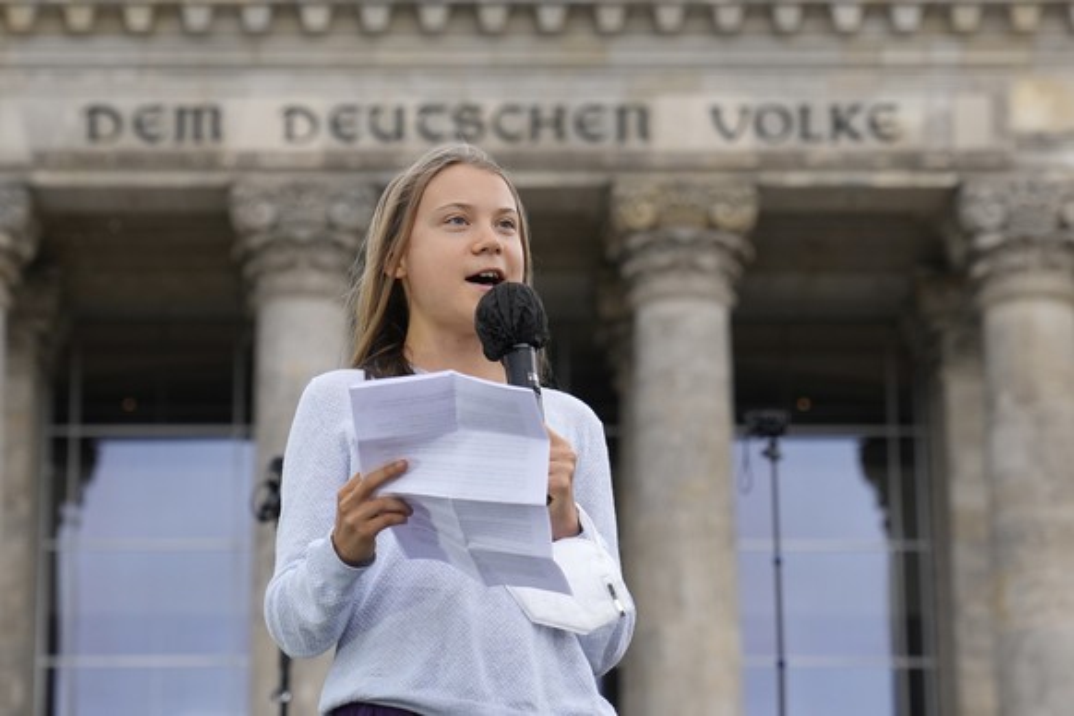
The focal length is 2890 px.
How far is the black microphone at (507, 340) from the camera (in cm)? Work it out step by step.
Edge pixels: (513, 282), (513, 386)
True size parallel to the image plane ≈ 18.7 cm
Size in pixels = 386 − 282 = 104 px
Distance from the camera = focal length × true size ÷ size in pixels = 2890 × 18.7 ÷ 104 = 519.6 cm
